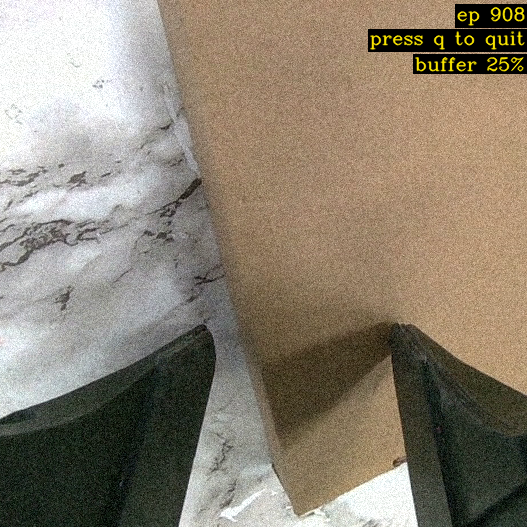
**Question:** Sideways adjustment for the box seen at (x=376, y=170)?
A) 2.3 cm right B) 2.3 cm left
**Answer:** A

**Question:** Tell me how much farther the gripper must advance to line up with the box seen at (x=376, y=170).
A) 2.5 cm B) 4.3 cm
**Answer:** A

